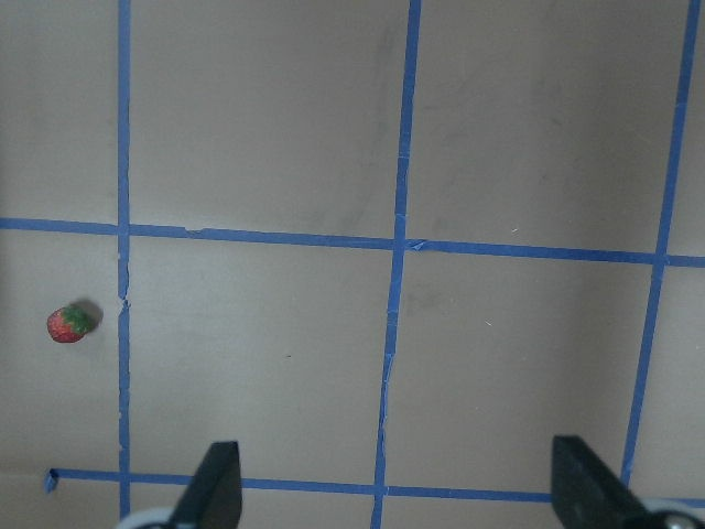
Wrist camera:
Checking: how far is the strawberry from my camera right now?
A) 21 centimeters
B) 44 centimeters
B
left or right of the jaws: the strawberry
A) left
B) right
A
